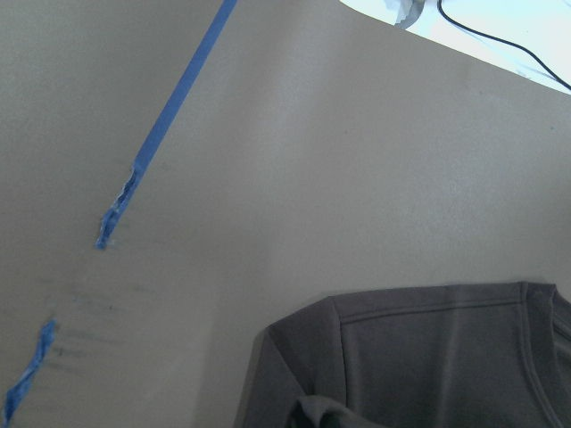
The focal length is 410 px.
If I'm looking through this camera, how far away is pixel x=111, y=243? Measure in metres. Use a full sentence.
Relative to the camera, pixel x=111, y=243 sits at a depth of 0.252 m.
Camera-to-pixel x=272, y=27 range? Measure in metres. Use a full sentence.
Judging by eye, pixel x=272, y=27 is 0.328 m from the camera.
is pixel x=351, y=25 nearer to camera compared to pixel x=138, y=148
No
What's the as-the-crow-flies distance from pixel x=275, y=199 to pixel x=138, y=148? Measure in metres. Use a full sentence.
From pixel x=275, y=199 to pixel x=138, y=148 it is 0.097 m.
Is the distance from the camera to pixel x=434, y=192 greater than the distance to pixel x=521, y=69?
No
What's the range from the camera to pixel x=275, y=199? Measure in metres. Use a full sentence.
From the lens, pixel x=275, y=199 is about 0.278 m away.
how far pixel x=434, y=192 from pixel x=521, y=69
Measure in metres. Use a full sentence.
Pixel x=434, y=192 and pixel x=521, y=69 are 0.304 m apart.
